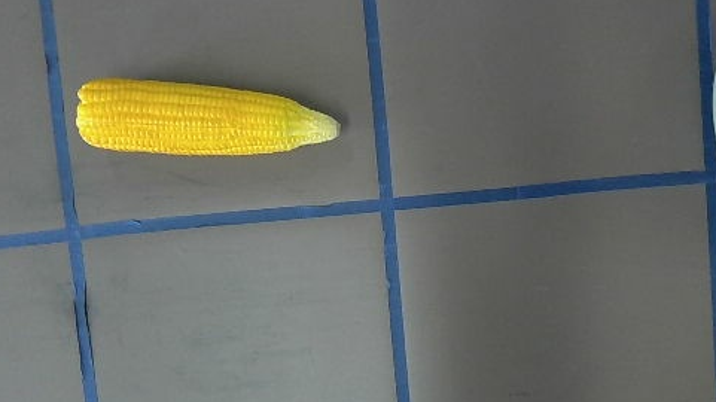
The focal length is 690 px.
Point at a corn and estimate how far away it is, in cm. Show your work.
Pixel: (124, 115)
Opposite edges: (78, 112), (338, 129)
Apparent span = sqrt((338 - 78)^2 + (129 - 112)^2) = 261 px
True span: about 17.8 cm
Depth = focal length * true span / apparent span = 690 * 17.8 / 261 = 47.1 cm
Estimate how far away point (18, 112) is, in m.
0.52
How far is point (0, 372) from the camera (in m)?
0.53
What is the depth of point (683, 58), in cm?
49.9
